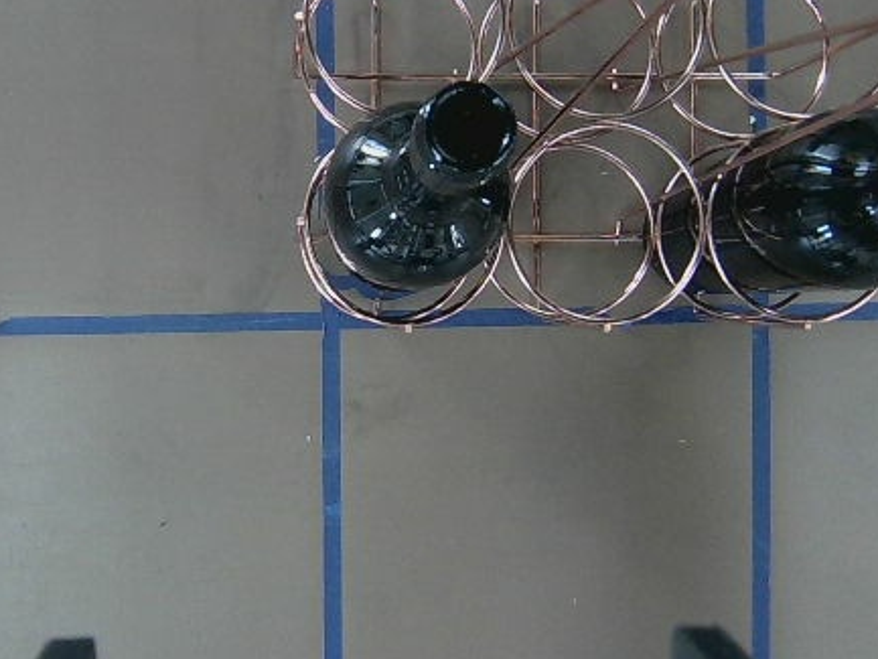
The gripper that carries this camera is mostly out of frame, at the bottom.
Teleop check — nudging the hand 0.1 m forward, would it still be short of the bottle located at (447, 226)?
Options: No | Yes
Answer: Yes
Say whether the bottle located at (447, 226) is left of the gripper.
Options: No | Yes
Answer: No
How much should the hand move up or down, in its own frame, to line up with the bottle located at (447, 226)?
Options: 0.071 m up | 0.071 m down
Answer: 0.071 m up
